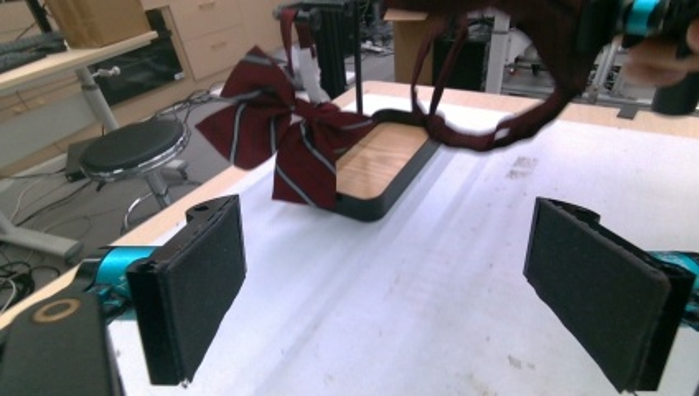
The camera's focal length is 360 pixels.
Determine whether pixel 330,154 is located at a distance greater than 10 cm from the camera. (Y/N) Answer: Y
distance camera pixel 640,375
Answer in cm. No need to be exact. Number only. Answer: 6
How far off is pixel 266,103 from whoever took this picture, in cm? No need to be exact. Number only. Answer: 30
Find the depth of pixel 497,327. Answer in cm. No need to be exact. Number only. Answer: 25
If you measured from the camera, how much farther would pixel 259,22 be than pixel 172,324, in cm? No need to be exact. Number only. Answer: 286
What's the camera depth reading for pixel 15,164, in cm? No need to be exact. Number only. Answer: 193
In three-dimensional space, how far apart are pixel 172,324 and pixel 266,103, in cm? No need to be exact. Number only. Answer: 26
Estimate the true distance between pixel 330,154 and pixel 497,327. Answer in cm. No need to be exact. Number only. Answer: 20
